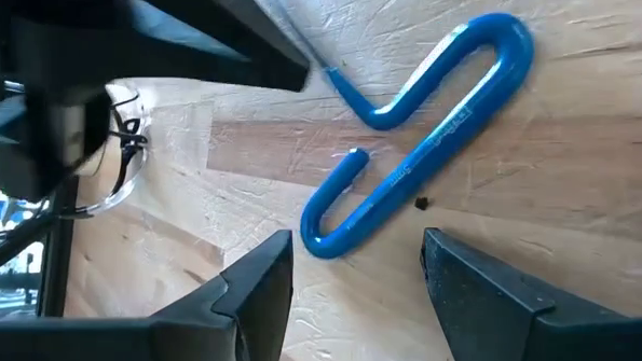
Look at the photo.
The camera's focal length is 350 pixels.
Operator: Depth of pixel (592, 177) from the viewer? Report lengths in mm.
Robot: 85
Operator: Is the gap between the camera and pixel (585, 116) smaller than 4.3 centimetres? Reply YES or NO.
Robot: NO.
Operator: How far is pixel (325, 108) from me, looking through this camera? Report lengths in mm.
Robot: 153
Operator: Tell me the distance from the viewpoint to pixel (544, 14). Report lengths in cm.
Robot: 9.5
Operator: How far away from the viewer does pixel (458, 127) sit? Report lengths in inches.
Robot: 4.2
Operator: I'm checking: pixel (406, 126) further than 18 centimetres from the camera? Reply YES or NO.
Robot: NO.
